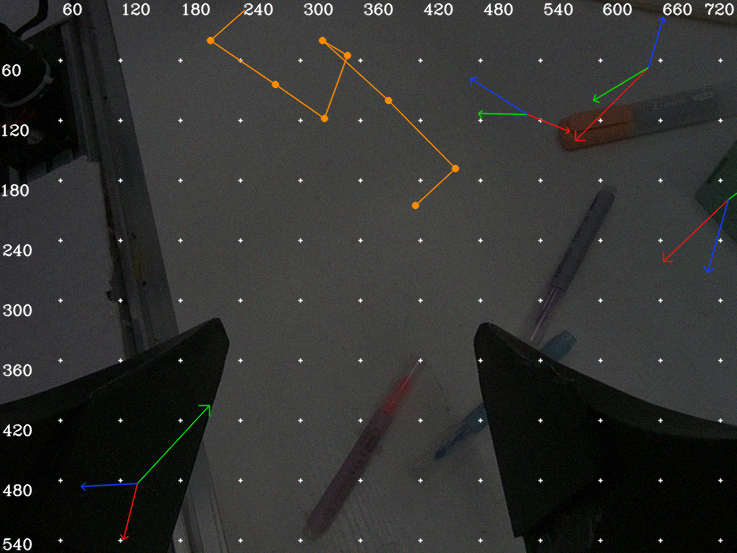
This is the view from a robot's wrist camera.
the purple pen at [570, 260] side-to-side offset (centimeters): 13.1 to the right
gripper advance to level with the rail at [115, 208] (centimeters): 22.4
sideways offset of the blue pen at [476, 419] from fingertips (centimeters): 6.8 to the right
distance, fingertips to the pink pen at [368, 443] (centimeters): 13.8
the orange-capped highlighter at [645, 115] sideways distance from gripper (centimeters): 19.1 to the right
